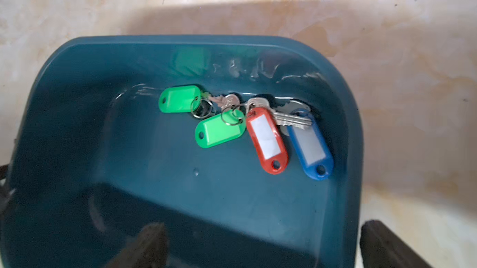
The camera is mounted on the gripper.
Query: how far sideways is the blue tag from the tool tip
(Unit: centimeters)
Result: 3.1 cm right.
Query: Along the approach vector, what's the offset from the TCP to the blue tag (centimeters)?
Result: 7.0 cm.
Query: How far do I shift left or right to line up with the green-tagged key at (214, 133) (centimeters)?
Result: 3.9 cm left.
